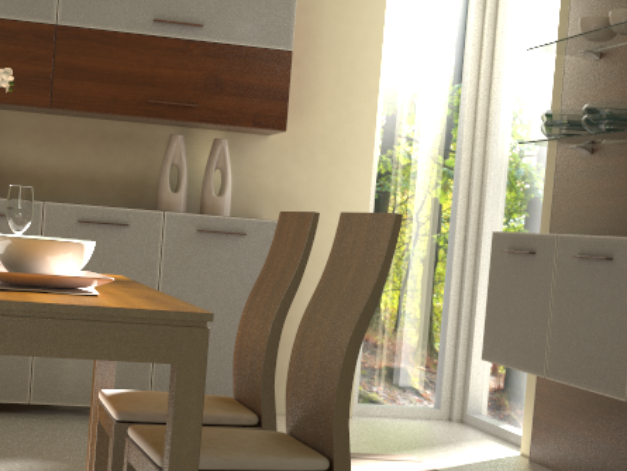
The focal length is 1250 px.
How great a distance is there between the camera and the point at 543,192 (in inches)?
245

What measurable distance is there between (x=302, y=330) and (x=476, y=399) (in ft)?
12.8

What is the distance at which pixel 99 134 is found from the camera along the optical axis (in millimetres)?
6270

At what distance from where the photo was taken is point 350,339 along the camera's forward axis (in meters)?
2.73

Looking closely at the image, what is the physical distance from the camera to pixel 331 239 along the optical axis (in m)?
6.62

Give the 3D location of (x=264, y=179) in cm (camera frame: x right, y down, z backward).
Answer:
(-26, -29, -651)

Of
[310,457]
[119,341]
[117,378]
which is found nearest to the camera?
[119,341]

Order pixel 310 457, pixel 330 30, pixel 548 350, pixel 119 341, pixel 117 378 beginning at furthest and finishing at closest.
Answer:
pixel 330 30 > pixel 117 378 > pixel 548 350 > pixel 310 457 > pixel 119 341

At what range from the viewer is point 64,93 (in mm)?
5884

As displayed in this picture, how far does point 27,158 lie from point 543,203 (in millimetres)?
2521

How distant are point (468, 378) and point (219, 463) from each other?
14.4 ft

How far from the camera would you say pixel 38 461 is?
475cm

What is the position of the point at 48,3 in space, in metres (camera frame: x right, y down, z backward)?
(-1.25, -1.09, -5.86)

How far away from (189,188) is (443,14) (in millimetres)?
1712

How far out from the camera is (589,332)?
4.64m

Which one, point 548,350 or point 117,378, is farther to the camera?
point 117,378

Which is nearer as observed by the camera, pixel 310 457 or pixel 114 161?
pixel 310 457

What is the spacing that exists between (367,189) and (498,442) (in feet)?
4.85

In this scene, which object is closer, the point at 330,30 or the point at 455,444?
the point at 455,444

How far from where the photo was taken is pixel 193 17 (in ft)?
19.8

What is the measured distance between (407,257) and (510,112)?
95 centimetres

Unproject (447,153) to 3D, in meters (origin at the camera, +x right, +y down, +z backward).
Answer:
(0.73, -0.45, -6.91)

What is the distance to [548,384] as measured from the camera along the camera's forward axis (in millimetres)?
5657
